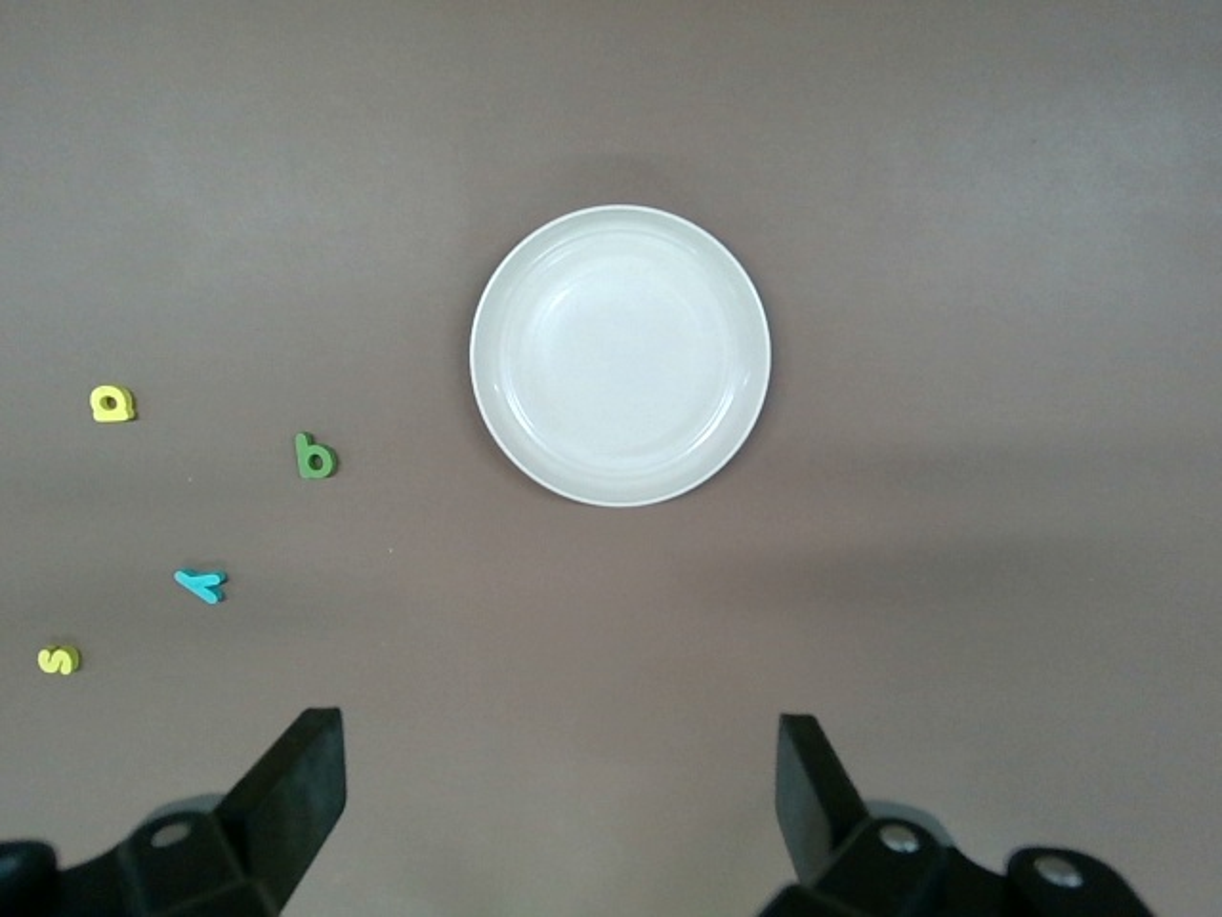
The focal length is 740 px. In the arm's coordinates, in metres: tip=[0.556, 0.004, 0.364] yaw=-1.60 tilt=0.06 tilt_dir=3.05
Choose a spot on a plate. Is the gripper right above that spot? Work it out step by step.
Plate: at (621, 358)
Spot straight below the gripper: (597, 454)
Error right in the image ≈ 0.018 m
Error up in the image ≈ 0.067 m
Image right, in the arm's axes = (cos(yaw), sin(yaw)) = (cos(-1.60), sin(-1.60)) = (-0.029, -1.000)
Image up, in the arm's axes = (-sin(yaw), cos(yaw)) = (1.000, -0.029)
Move = error right * image right + error up * image up = 0.018 * (-0.029, -1.000) + 0.067 * (1.000, -0.029) = (0.066, -0.020) m
Target = tip + move = (0.556, 0.004) + (0.066, -0.020) = (0.622, -0.016) m
Distance to move = sqrt(0.066^2 + (-0.020)^2) = 0.069 m
Lined up (within 0.02 m)? 0.069 >= 0.02, so no
